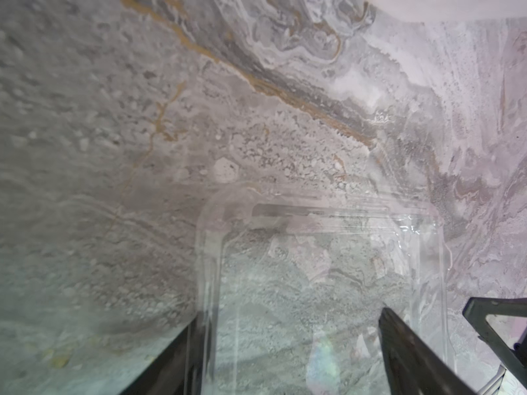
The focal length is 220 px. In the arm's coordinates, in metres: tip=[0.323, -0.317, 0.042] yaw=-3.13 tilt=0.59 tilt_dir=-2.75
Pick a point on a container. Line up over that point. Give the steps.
Container: at (306, 259)
Where the gripper would land: (270, 284)
Error right in the picture: about 0.023 m
Error up in the picture: about 0.007 m
Picture right, in the arm's axes = (cos(yaw), sin(yaw)) = (cos(-3.13), sin(-3.13)) = (-1.000, -0.012)
Picture up, in the arm's axes = (-sin(yaw), cos(yaw)) = (0.012, -1.000)
Move = error right * picture right + error up * picture up = 0.023 * (-1.000, -0.012) + 0.007 * (0.012, -1.000) = (-0.023, -0.007) m
New position = tip + move = (0.323, -0.317) + (-0.023, -0.007) = (0.300, -0.324) m
Distance to move = sqrt((-0.023)^2 + (-0.007)^2) = 0.024 m
Lined up already (within 0.02 m)? 0.024 >= 0.02, so no
